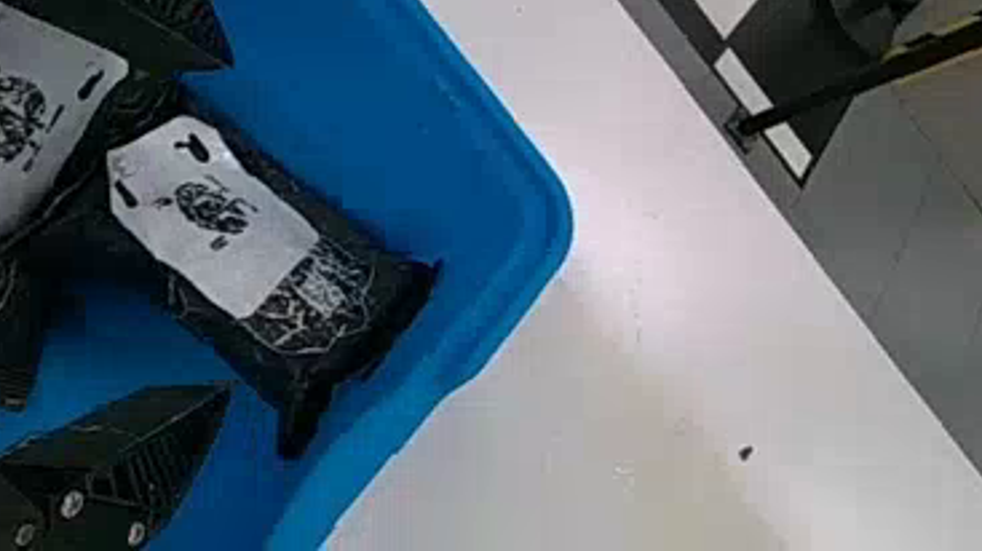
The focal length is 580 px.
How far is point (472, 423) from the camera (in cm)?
25.5
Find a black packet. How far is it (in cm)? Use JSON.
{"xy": [338, 290], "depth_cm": 19.9}
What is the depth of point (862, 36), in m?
1.86
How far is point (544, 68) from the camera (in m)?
0.31
